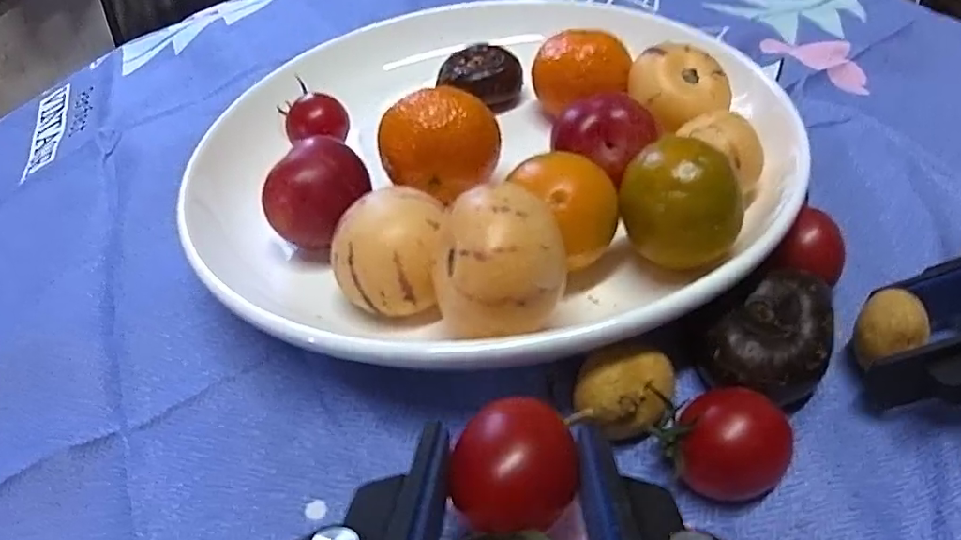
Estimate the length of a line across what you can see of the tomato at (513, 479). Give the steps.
True size: about 2.9 cm
Edge pixels: (513, 397), (513, 532)
Size in pixels = 532 - 397 = 135 px
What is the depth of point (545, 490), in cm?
11.2
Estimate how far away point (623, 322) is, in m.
0.138
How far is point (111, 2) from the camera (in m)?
0.754
